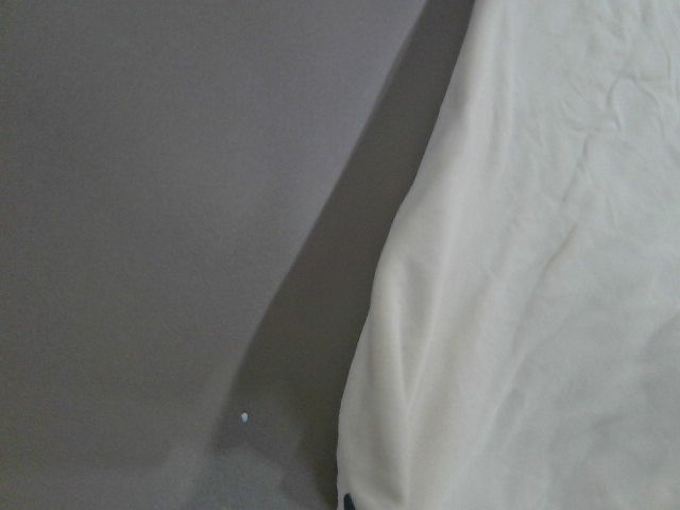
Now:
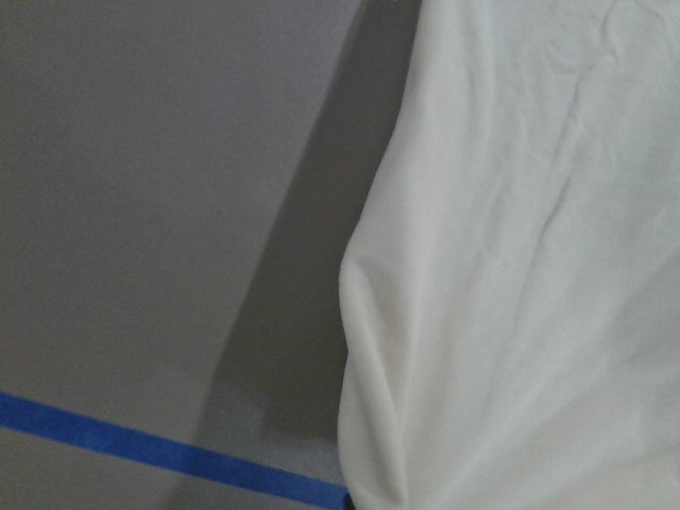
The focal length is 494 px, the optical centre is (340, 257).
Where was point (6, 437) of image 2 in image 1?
out of view
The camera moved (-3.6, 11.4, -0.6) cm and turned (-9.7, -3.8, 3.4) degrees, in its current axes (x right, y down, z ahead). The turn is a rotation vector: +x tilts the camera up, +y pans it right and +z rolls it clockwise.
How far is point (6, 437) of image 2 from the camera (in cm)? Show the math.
Same point in image 1: out of view, so can't triangulate
Depth: about 15.0 cm
